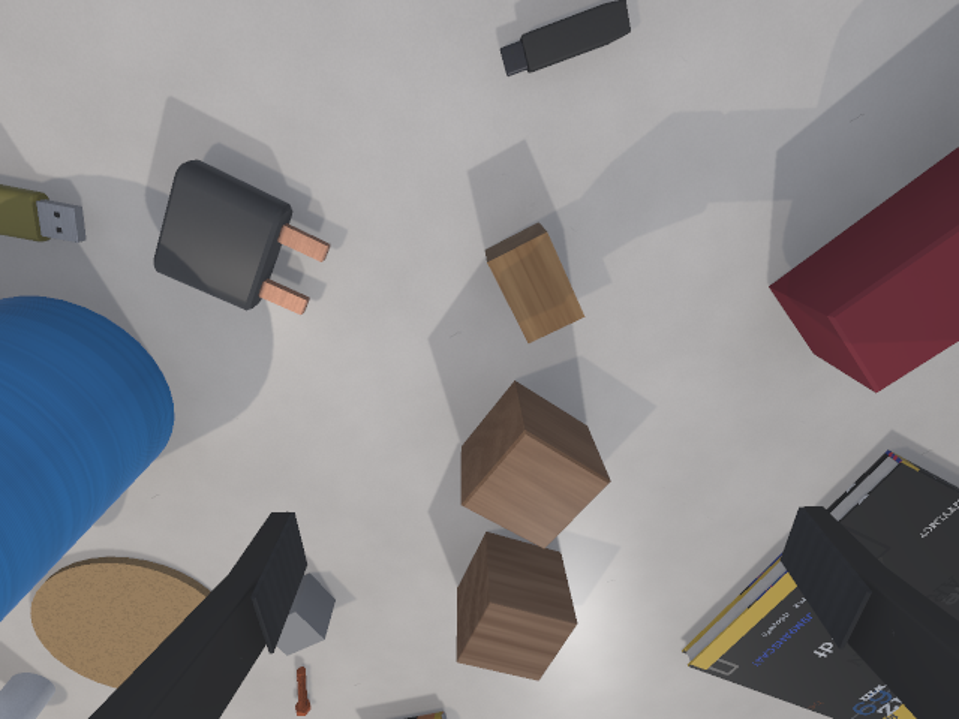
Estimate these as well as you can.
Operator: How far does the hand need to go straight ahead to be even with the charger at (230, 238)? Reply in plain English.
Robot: Around 3.4 inches to go.
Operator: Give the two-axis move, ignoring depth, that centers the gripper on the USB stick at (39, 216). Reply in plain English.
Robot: About 6.5 inches to the left and 2.0 inches up.
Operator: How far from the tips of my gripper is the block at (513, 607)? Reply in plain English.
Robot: Around 4.7 inches to the block at (513, 607).
